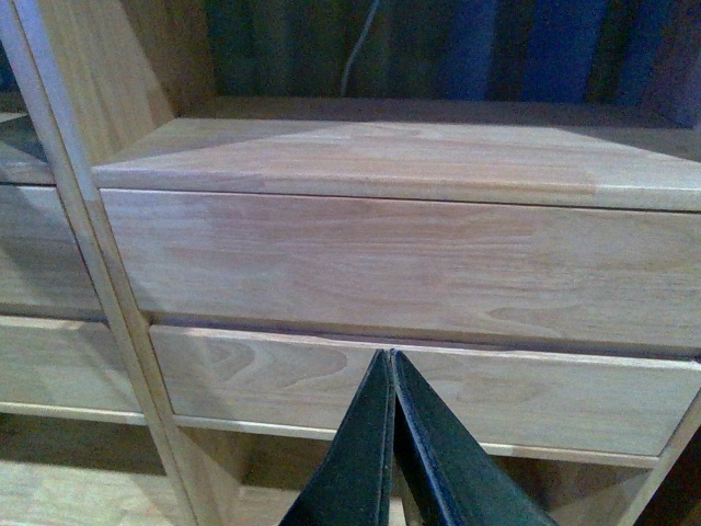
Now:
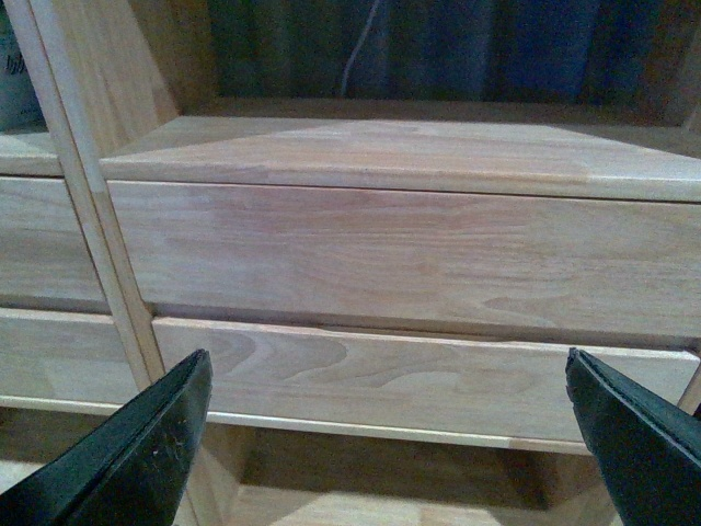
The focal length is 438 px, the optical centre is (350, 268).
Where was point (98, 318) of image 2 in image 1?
[93, 326]
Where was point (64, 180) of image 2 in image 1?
[55, 188]
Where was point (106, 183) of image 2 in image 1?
[99, 191]
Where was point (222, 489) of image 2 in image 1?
[222, 490]
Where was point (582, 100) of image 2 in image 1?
[587, 98]
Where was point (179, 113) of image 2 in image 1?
[174, 115]
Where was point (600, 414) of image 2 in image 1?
on the gripper
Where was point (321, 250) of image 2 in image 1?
[320, 259]
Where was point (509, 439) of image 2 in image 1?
[512, 447]
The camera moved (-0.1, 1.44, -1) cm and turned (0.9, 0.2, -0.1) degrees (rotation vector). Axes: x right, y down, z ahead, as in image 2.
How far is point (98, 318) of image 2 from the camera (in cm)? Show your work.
In image 1: (93, 326)
Lens distortion: small
With the camera's turn undone = (93, 326) rotated by (-0.9, -0.2, 0.1) degrees = (90, 333)
Disparity in y = 333 − 318 = 15 px
Pixels from centre = 333 − 268 = 65 px
Depth = (focal length × move down − pixels from centre × move ahead) / disparity = (438 × 1.44 − 65 × (-1)) / 15 = (630.72 − (-65)) / 15 = 695.72 / 15 = 46.4 cm
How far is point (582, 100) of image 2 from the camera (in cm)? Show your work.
In image 1: (587, 98)
Lens distortion: small
With the camera's turn undone = (587, 98) rotated by (-0.9, -0.2, 0.1) degrees = (584, 107)
Disparity in y = 107 − 100 = 7 px, too small to triangulate
Estimated depth ≈ 67.7 cm
